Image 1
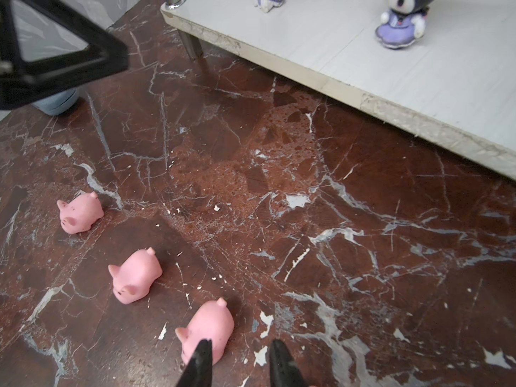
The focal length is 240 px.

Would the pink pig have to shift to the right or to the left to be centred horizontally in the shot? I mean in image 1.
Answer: right
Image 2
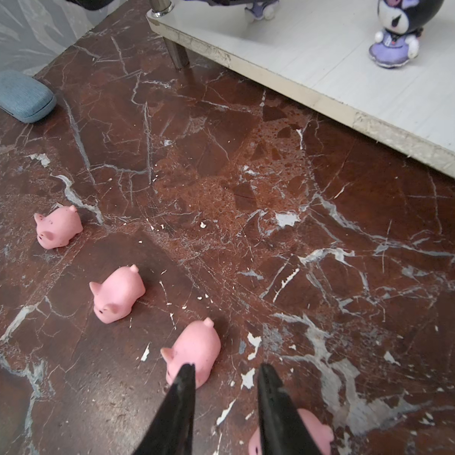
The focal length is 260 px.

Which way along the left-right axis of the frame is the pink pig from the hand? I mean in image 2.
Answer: left
